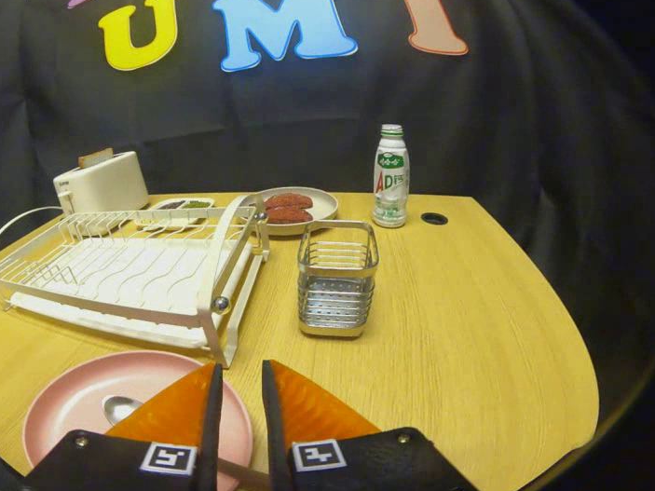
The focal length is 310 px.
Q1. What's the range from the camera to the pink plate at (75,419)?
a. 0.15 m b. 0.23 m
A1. a

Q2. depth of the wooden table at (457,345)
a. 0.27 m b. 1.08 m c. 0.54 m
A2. a

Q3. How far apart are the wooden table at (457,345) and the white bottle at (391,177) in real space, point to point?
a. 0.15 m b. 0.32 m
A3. b

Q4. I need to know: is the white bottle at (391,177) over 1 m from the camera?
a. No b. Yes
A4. a

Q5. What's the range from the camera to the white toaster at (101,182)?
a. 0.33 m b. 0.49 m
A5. b

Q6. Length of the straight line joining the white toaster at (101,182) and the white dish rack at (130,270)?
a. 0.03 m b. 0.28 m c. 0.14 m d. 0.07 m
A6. b

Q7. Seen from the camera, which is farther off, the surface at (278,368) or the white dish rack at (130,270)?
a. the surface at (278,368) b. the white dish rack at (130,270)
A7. b

